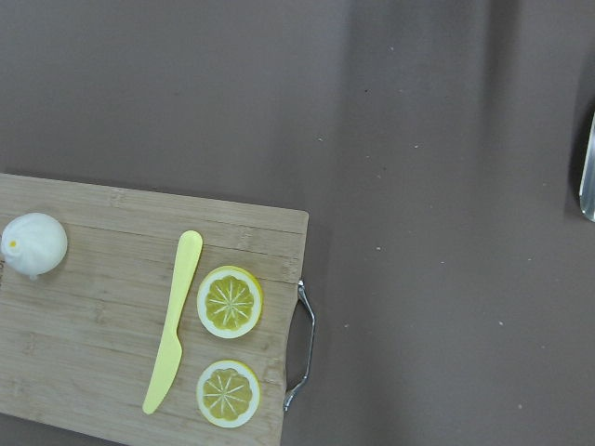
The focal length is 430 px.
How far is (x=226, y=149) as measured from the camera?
41.4 centimetres

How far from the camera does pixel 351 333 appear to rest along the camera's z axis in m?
0.385

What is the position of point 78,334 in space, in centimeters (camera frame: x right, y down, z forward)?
(-21.3, 10.9, 41.5)

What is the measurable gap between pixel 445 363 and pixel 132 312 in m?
0.288

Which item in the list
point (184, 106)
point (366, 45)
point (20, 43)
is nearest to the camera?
point (366, 45)

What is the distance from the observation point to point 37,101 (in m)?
0.455

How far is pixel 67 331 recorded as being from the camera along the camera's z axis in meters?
0.417

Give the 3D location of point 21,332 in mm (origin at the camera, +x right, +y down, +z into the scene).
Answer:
(-276, 110, 427)

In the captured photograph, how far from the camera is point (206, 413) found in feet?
1.261

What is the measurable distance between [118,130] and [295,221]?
0.209 m

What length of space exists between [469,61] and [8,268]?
1.591 feet

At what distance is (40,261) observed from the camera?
398mm

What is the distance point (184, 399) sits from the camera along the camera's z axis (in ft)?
1.288

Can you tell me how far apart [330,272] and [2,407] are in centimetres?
35.6

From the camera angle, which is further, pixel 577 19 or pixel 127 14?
pixel 127 14

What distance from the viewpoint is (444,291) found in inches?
14.66

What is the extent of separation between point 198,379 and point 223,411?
3.6 centimetres

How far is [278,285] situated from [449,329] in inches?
6.01

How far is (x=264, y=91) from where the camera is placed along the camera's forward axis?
410 mm

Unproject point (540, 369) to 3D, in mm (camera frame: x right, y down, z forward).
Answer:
(201, 123, 356)

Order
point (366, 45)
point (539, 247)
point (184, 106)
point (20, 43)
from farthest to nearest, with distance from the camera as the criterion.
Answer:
1. point (20, 43)
2. point (184, 106)
3. point (366, 45)
4. point (539, 247)

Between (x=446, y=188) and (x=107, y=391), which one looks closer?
(x=446, y=188)

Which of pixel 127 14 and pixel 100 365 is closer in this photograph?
pixel 100 365
